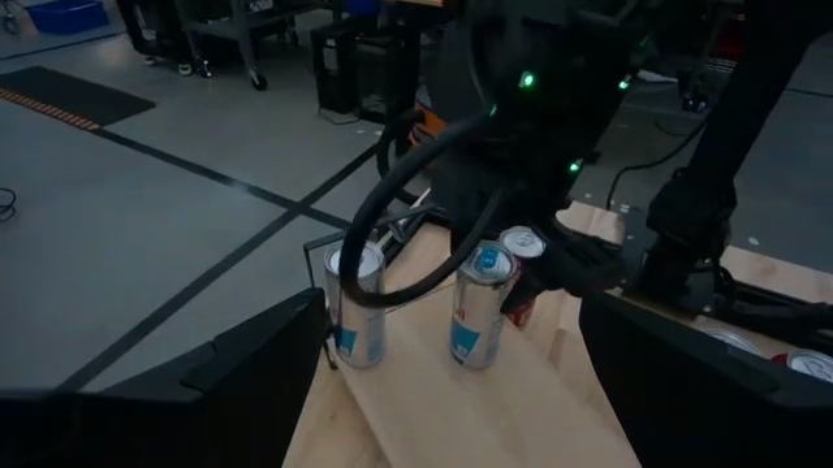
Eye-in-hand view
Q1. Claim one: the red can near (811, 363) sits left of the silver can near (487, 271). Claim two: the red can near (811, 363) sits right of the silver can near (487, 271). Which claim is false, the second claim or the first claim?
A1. the first claim

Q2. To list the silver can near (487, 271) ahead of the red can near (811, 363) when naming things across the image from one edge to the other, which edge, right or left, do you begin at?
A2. left

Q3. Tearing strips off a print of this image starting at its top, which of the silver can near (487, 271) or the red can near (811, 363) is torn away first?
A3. the silver can

